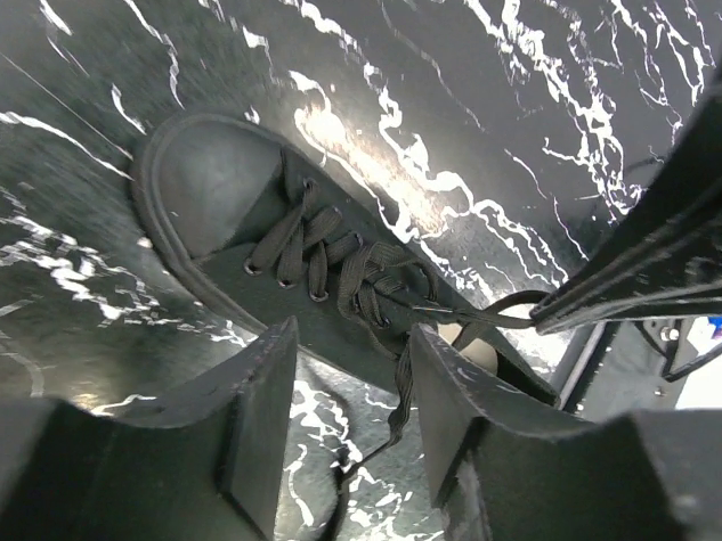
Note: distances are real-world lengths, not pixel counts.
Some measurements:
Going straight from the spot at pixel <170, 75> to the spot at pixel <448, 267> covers 19.9 centimeters.
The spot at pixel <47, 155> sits 20.1 centimeters from the camera.
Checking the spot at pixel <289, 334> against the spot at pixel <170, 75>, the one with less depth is the spot at pixel <289, 334>.
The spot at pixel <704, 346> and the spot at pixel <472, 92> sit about 36.4 centimeters from each other.
